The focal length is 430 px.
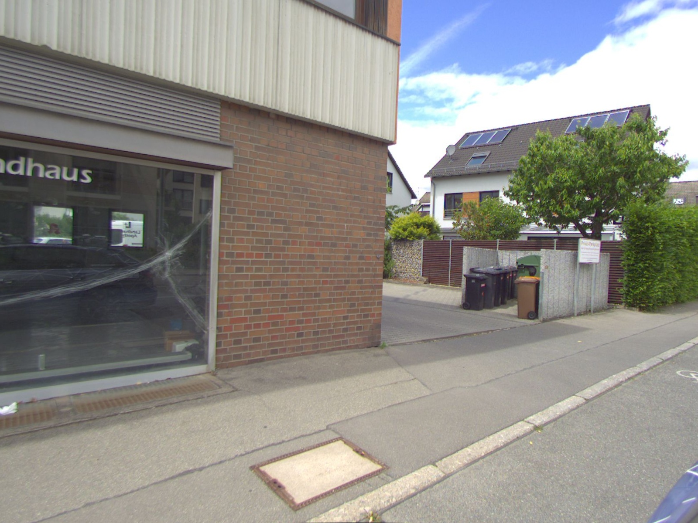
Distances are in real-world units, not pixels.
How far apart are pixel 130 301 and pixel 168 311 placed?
160 cm

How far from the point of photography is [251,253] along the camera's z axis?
17.1 ft

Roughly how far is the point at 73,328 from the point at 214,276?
3.30 metres

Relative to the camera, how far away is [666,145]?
552 inches

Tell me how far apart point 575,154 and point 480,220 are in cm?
519

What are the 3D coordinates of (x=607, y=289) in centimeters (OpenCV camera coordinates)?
(733, 76, 1222)

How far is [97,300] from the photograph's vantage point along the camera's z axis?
1004cm

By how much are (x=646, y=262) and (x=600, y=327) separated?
4.28m

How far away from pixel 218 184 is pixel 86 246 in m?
10.8

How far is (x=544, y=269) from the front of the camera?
1002 cm

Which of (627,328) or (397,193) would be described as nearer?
(627,328)

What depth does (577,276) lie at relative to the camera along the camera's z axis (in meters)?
11.0

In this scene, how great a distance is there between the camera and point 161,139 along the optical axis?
4.20 m

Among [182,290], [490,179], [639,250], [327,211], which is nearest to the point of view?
[182,290]

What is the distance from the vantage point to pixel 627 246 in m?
12.4

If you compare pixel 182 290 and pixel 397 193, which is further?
pixel 397 193

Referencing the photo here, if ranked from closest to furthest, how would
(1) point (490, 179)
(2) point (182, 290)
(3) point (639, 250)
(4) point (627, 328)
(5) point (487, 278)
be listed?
(2) point (182, 290), (4) point (627, 328), (5) point (487, 278), (3) point (639, 250), (1) point (490, 179)

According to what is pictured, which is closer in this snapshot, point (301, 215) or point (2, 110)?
point (2, 110)

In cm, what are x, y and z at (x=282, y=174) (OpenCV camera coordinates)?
(-83, -106, 544)

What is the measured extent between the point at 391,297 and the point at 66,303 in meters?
8.29

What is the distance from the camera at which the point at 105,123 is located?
3.89 m

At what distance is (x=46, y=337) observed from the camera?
6.01 meters

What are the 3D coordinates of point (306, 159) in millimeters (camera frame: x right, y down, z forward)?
(-551, -1286, 5653)
